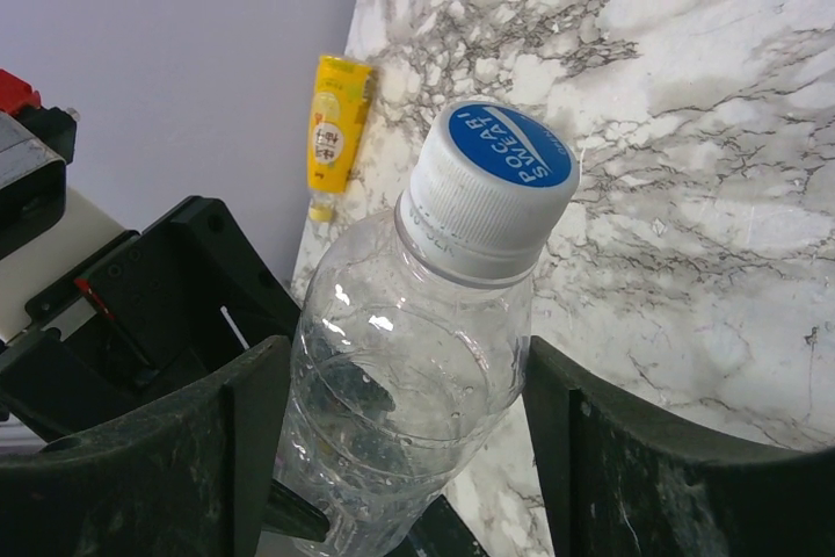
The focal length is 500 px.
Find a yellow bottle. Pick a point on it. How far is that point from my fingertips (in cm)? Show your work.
Where the fingertips would meet: pixel (402, 344), depth ≈ 14.9 cm
Yellow bottle: pixel (345, 78), depth ≈ 61.8 cm
Ahead = object depth - fingertip depth = 61.8 - 14.9 = 46.9 cm
Right of the fingertips ≈ -9.3 cm
Down from the fingertips ≈ -27.0 cm
Distance = √(ahead² + right² + down²) = √(46.9² + (-9.3)² + (-27.0)²) = 54.9 cm
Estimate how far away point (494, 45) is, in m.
0.45
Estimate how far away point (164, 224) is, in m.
0.20
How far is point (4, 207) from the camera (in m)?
0.15
